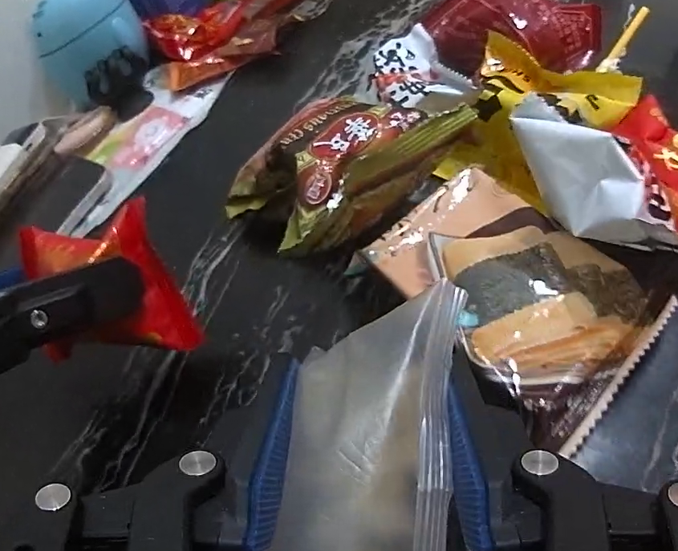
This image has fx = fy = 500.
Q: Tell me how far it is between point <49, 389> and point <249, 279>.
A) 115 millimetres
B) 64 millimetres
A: A) 115 millimetres
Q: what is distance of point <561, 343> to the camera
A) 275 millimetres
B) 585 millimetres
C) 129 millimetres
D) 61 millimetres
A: C) 129 millimetres
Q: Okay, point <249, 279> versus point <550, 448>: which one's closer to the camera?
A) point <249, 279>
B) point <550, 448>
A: B) point <550, 448>
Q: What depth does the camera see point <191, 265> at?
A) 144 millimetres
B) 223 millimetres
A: B) 223 millimetres
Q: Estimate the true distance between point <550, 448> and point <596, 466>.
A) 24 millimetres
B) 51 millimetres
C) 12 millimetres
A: A) 24 millimetres
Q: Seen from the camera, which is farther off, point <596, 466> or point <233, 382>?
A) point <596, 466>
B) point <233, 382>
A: B) point <233, 382>
